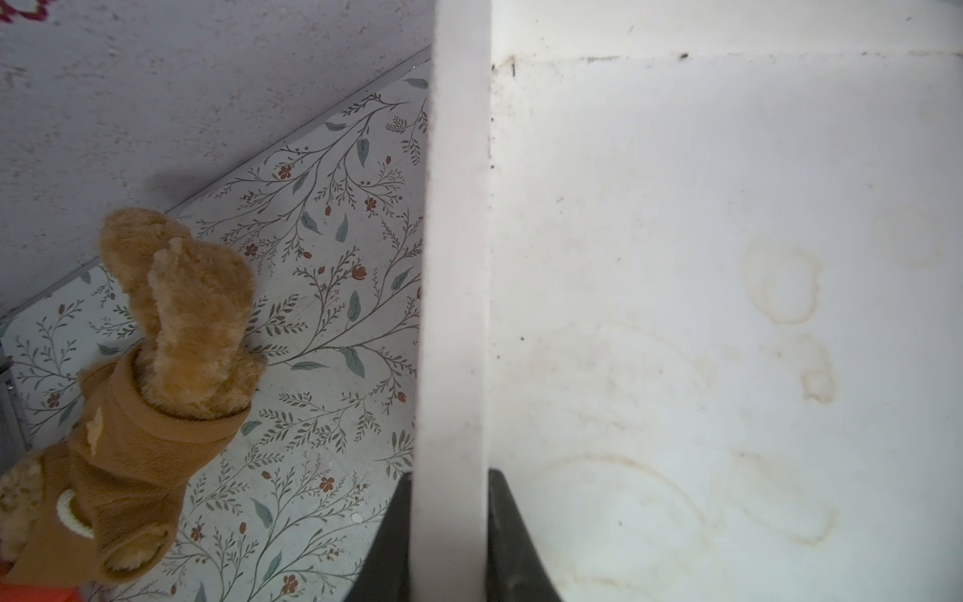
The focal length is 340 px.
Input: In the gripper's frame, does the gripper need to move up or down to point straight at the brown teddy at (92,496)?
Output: Down
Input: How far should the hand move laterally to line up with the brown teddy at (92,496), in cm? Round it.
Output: Left by 28cm
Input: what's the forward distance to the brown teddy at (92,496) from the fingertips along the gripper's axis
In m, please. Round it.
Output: 0.10m
